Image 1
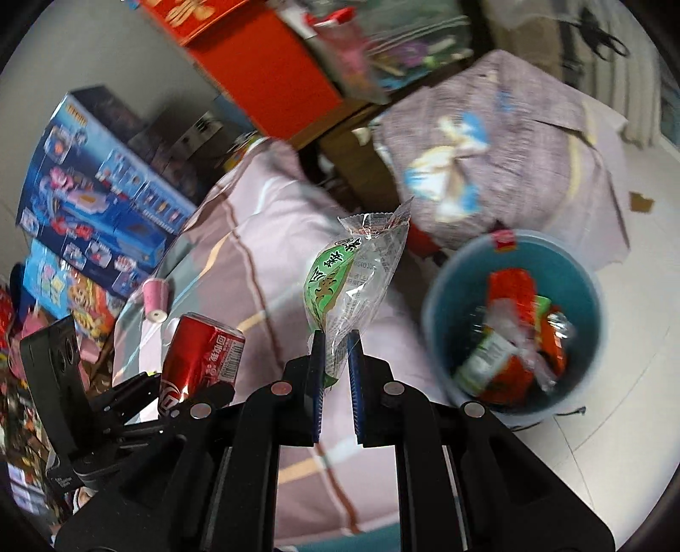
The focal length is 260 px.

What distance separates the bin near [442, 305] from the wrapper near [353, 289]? about 9.3 in
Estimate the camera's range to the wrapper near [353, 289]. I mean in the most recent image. about 4.4 in
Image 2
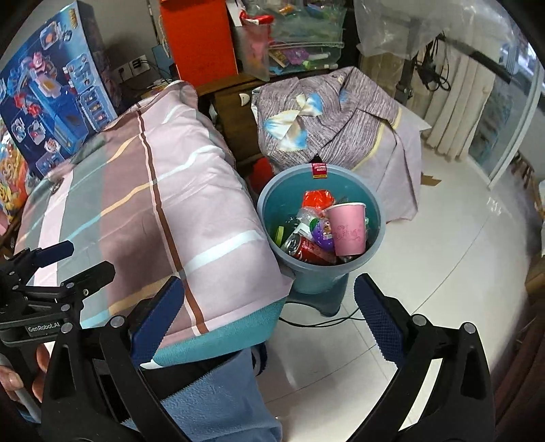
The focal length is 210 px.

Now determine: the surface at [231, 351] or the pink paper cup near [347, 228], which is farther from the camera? the pink paper cup near [347, 228]
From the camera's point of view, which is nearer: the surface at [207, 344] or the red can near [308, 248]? the surface at [207, 344]
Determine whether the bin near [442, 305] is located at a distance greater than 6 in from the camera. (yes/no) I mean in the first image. yes
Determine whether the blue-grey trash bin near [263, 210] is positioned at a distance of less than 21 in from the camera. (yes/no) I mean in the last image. yes
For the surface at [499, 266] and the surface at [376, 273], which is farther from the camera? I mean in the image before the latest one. the surface at [499, 266]
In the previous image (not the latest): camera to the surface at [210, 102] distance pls about 27.1 in
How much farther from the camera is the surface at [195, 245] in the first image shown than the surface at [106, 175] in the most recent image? 6.4 in
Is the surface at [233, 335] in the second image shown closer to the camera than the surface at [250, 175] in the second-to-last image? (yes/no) yes
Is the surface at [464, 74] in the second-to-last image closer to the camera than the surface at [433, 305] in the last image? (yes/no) yes
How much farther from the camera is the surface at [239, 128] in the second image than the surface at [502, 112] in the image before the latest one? 18.2 in
